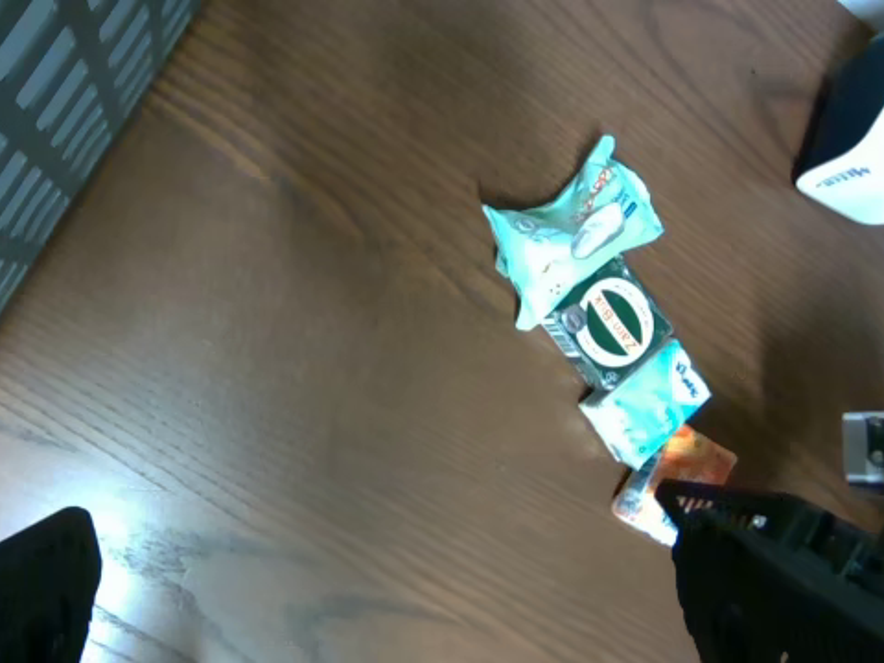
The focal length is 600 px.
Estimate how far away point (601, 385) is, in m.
0.377
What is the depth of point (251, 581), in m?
0.347
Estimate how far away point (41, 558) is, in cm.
8.3
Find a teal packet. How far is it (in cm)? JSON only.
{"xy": [558, 238], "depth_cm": 35.1}
